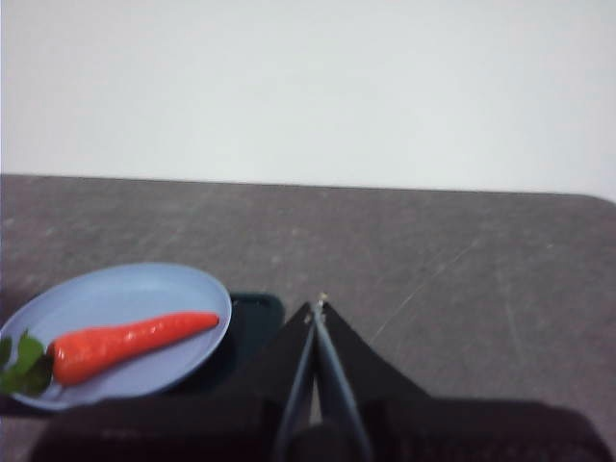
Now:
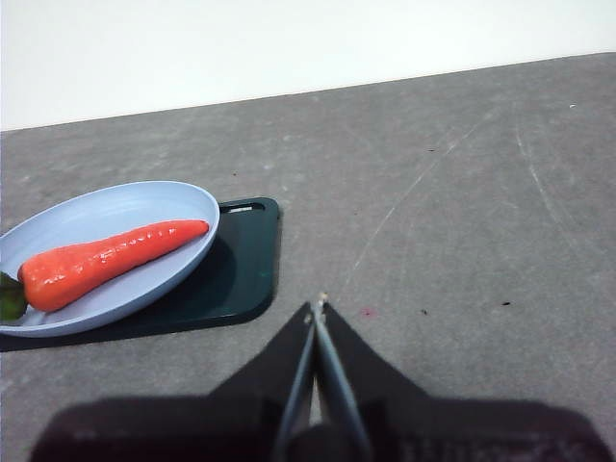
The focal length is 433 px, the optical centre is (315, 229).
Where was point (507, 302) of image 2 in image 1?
hidden
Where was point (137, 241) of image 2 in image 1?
[156, 328]
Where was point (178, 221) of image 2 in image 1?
[193, 313]
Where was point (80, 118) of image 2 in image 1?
[104, 175]
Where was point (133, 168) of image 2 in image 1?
[151, 240]
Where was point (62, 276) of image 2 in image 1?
[88, 357]
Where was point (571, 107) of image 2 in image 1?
[548, 247]
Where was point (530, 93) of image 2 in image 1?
[514, 226]
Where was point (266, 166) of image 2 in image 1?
[273, 259]
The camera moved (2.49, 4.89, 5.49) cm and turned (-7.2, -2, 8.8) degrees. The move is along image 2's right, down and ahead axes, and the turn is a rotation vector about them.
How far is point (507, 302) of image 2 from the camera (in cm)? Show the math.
Match in image 1: hidden, so can't triangulate
Depth by eye ~ 28.2 cm
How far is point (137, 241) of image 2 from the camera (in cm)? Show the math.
Match in image 1: (156, 328)
Lens distortion: small
Corrected for the turn = (156, 328) rotated by (7.2, 2, -8.8) degrees = (189, 292)
Disparity in x = 189 - 137 = 52 px
Pixels from centre = 189 - 315 = -126 px
Depth = (focal length * move right - pixels from centre * move ahead) / disparity = (433 * 2.49 - (-126) * 5.49) / 52 = (1078.17 - (-691.74)) / 52 = 1769.91 / 52 = 34.0 cm
